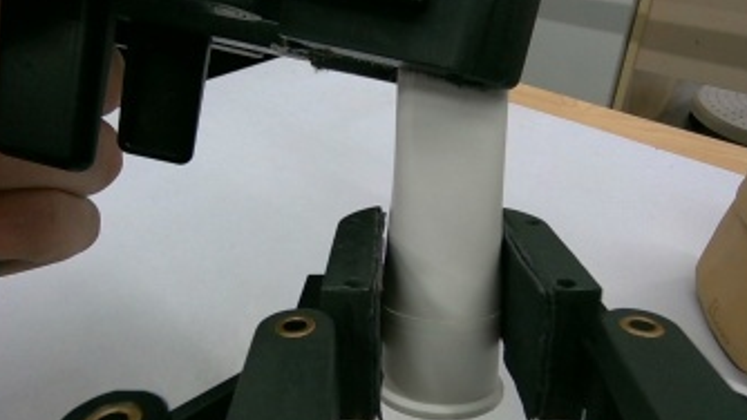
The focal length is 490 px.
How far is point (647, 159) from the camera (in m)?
0.365
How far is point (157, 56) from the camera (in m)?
0.121
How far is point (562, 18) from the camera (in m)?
1.436
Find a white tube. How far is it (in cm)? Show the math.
Location: (443, 255)
Opposite edges: (386, 245), (498, 246)
Apparent span = sqrt((498 - 386)**2 + (246 - 245)**2) = 112 px
True span ~ 1.9 cm
Depth = focal length * true span / apparent span = 490 * 1.9 / 112 = 8.3 cm
